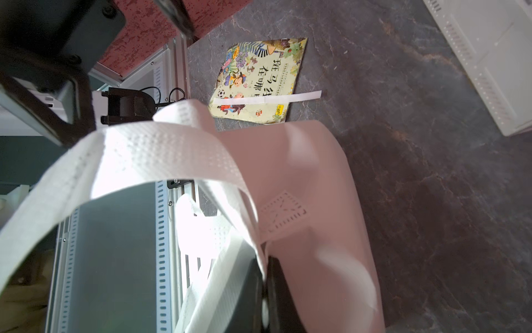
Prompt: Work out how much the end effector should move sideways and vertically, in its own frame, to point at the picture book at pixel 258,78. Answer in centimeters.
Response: It's 1.1 cm to the left and 6.2 cm up.

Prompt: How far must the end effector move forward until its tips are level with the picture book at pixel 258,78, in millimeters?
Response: Something like 342 mm.

